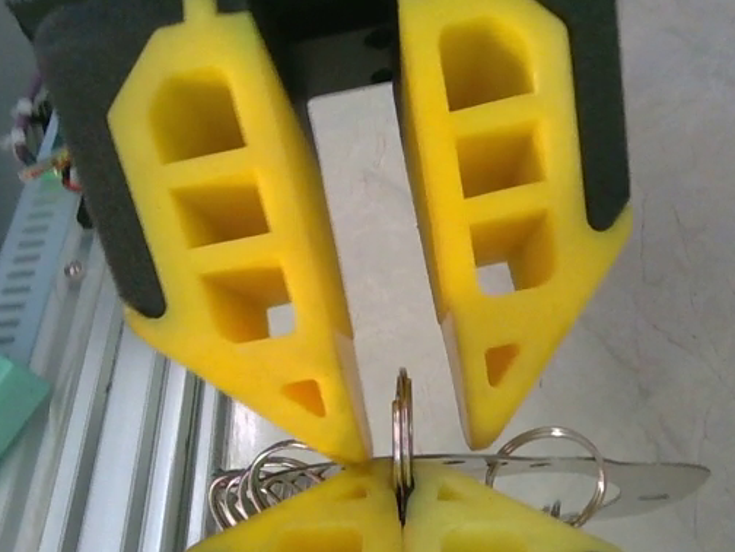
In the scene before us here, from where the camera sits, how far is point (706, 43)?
0.382 m

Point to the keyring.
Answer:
[401, 416]

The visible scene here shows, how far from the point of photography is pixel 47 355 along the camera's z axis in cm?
31.6

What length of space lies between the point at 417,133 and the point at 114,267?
42 millimetres

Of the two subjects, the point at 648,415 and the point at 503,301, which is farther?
the point at 648,415

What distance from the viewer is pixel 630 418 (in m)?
0.261

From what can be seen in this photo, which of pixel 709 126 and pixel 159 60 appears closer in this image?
pixel 159 60

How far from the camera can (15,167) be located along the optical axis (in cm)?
39.5

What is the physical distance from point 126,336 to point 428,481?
10.82 inches

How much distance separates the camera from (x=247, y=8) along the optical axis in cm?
7.1

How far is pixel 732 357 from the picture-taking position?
0.884ft

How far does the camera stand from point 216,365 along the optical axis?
77mm

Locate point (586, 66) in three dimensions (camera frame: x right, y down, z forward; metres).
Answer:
(0.027, -0.026, 0.070)

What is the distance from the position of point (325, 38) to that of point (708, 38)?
390 mm

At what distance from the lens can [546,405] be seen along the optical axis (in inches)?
10.62

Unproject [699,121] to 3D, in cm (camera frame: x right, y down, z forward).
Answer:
(20.7, -9.6, 34.7)

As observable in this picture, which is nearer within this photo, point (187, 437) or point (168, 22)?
point (168, 22)

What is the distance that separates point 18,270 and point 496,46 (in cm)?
35.8
